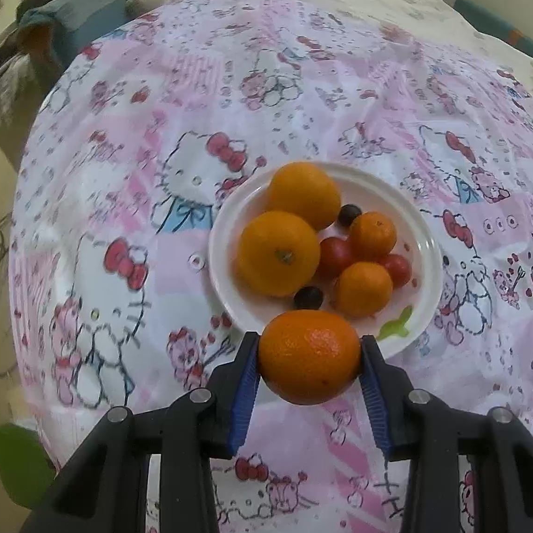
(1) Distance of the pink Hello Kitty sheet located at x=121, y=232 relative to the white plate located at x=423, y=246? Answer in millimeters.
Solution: Just about 269 mm.
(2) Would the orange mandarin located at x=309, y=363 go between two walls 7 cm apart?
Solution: Yes.
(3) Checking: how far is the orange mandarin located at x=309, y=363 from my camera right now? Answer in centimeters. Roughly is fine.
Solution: 10 cm or so.
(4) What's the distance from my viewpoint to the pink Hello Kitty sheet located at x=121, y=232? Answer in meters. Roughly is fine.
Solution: Roughly 0.20 m from the viewpoint.
